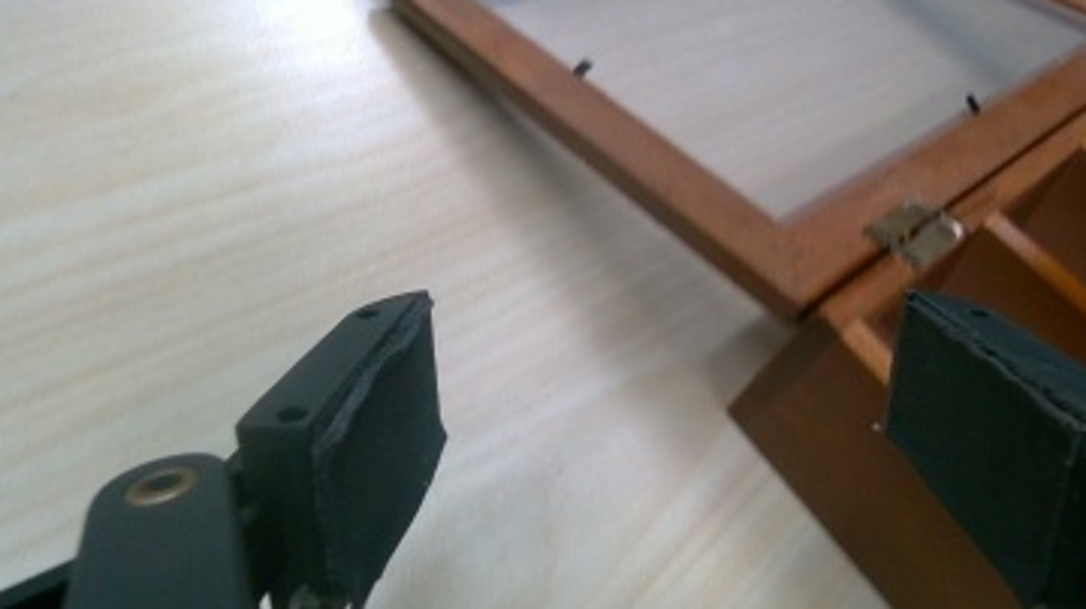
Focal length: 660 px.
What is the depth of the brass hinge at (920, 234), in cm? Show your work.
Actual span: about 1.6 cm
Edges: (890, 214), (948, 252)
Apparent span = sqrt((948 - 890)^2 + (252 - 214)^2) = 69 px
Distance from the camera = focal length * actual span / apparent span = 660 * 1.6 / 69 = 15.3 cm
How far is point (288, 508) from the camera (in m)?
0.065
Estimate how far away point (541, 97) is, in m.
0.184
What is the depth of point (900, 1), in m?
0.331
